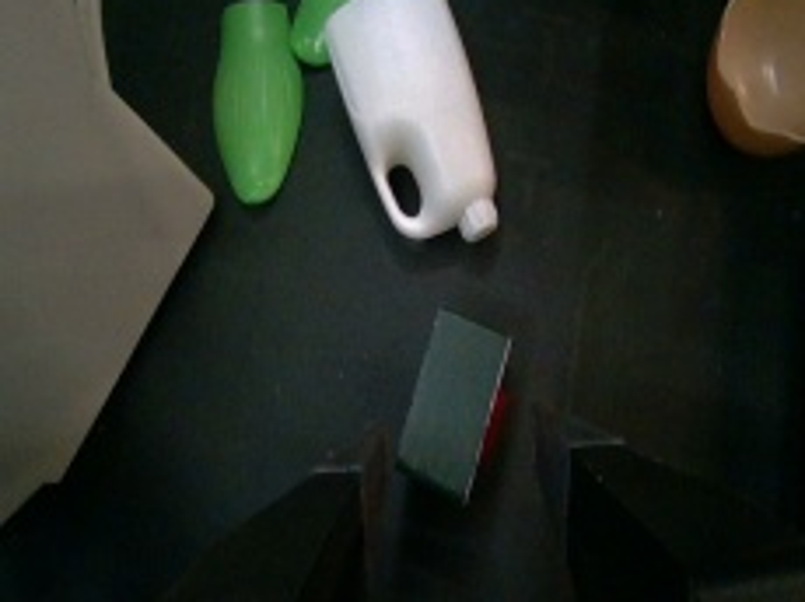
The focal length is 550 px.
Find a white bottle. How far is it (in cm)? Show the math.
Position in the image: (397, 50)
Endpoints: (355, 131), (474, 91)
Size in the image = √((474 - 355)² + (131 - 91)²) = 126 px
Actual size ≈ 4.2 cm
Depth = focal length × actual size / size in the image = 550 × 4.2 / 126 = 18.3 cm
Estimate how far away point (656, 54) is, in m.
0.202
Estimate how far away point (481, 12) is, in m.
0.208
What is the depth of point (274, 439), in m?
0.198
